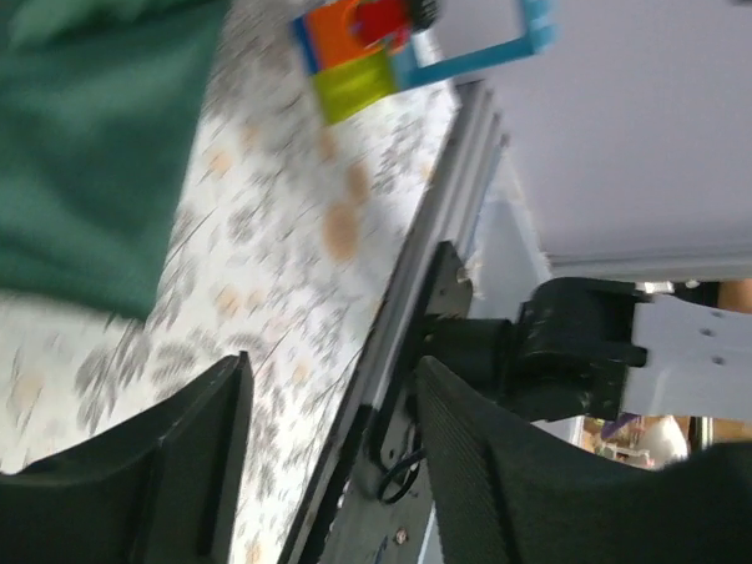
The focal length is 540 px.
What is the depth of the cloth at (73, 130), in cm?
18.7
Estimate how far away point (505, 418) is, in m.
0.096
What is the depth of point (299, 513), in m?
0.304
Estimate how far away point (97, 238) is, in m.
0.190
